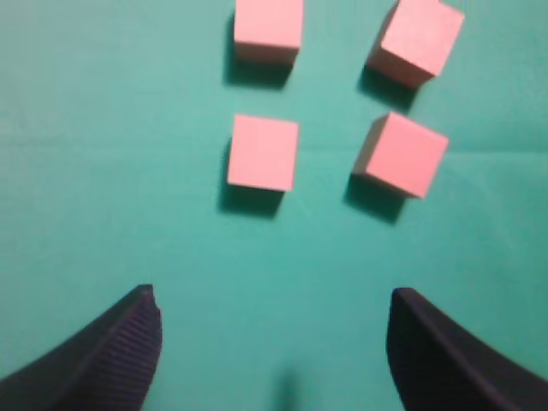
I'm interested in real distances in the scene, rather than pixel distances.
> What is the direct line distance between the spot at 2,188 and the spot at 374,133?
18.9 cm
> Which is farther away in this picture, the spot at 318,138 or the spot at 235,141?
The spot at 318,138
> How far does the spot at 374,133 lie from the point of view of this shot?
21.0 cm
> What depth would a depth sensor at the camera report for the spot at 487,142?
22.8 cm
